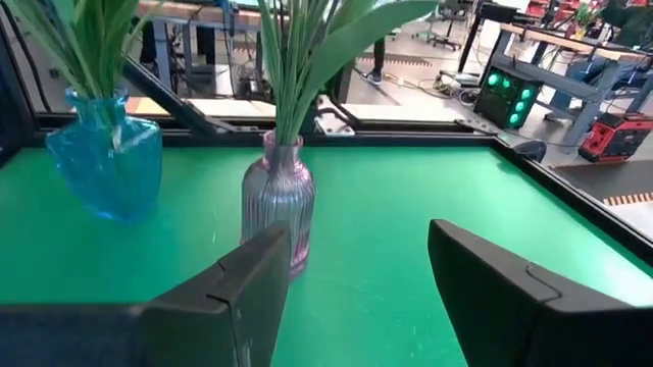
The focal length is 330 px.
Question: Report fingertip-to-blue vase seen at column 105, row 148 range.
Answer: around 264 millimetres

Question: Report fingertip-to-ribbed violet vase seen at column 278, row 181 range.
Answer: around 137 millimetres

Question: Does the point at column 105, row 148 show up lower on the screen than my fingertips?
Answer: no

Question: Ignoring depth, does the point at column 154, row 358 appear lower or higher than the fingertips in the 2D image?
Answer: lower

